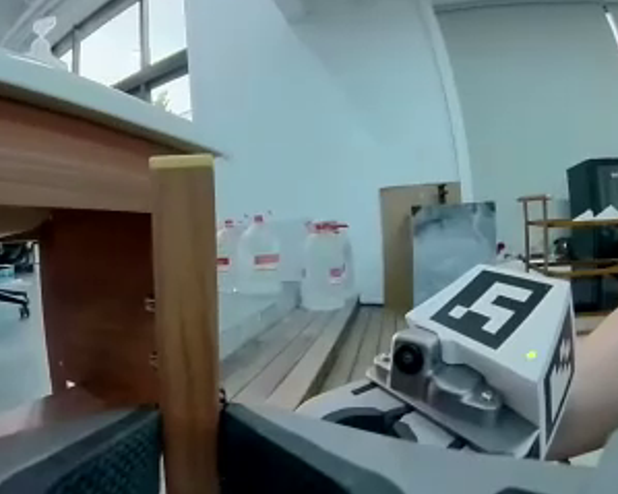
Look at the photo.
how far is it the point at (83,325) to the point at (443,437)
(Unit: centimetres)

47.8 cm.

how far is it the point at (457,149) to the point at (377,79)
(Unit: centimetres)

86.2 cm.

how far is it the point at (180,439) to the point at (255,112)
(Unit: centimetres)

311.8 cm.

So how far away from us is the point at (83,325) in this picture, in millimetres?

389 mm.

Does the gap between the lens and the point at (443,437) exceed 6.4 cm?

Yes.

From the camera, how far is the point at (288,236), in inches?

100.4 in.

